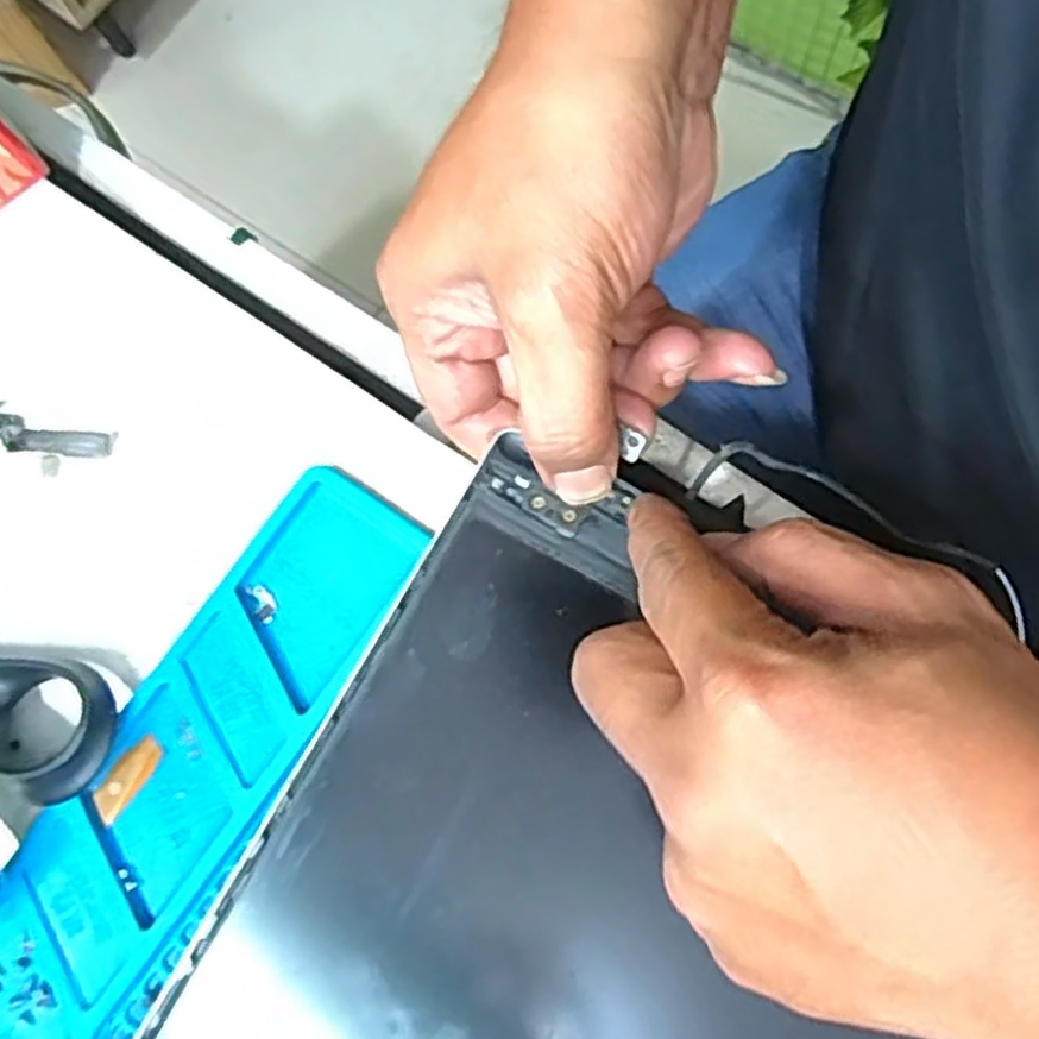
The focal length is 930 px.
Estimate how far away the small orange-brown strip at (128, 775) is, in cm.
27.1
